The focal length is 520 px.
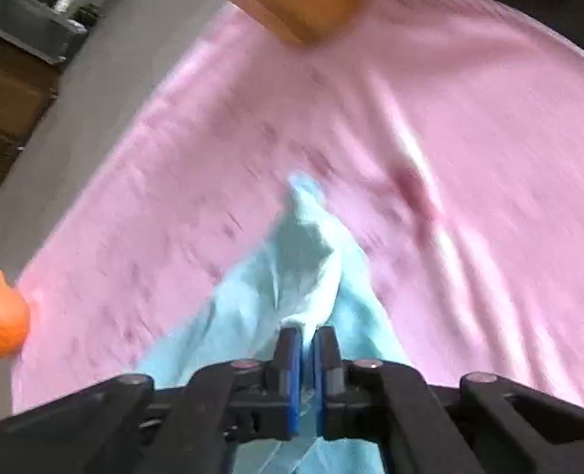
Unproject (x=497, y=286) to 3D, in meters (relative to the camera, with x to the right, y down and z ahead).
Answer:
(0.096, 0.024, 0.231)

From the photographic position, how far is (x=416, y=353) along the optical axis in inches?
9.83

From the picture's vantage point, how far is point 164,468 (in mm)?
62

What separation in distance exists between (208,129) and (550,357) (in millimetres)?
330

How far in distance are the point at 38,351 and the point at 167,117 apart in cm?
31.0

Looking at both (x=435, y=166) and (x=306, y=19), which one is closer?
(x=435, y=166)

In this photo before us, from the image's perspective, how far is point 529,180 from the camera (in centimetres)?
23.5

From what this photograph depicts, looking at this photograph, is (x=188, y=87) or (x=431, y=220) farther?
(x=188, y=87)

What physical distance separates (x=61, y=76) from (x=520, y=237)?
91.60 inches

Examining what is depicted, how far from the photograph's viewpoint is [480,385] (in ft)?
0.281

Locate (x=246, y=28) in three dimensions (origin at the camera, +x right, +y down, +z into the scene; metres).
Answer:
(-0.042, -0.188, 0.445)

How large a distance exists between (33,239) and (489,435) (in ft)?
6.331

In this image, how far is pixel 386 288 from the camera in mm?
274

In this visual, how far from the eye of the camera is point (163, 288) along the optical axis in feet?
1.348

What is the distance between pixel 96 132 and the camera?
1.591 meters

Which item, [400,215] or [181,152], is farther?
[181,152]

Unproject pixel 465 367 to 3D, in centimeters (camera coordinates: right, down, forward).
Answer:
(8.1, 6.2, 23.0)

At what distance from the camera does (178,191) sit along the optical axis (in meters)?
0.438

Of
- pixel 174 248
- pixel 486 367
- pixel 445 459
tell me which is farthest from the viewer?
pixel 174 248

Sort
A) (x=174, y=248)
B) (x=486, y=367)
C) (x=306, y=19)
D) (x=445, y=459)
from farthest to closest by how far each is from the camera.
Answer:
1. (x=174, y=248)
2. (x=306, y=19)
3. (x=486, y=367)
4. (x=445, y=459)

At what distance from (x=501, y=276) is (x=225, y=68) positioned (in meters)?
0.320

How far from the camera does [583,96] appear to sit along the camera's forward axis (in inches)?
8.84

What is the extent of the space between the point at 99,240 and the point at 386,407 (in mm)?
481
